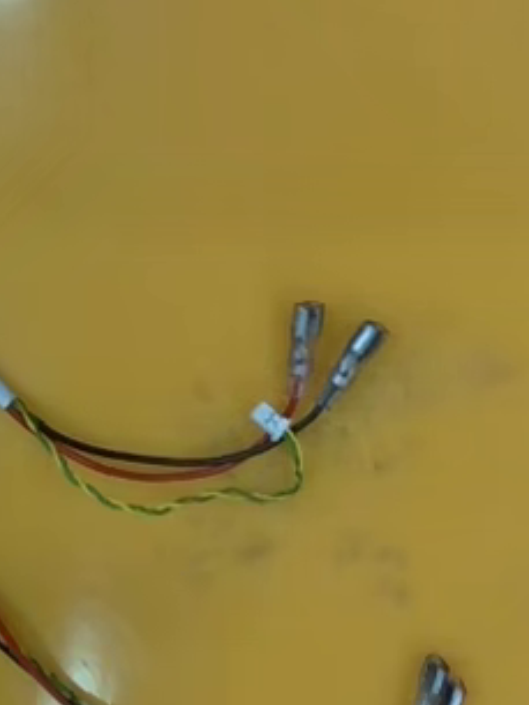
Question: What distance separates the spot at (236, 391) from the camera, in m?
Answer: 0.214 m

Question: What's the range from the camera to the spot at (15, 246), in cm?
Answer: 21.1 cm

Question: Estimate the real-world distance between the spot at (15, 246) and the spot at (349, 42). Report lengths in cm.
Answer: 8.6 cm

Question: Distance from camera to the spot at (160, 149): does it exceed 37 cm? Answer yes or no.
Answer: No

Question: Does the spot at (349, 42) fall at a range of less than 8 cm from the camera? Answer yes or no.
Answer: No

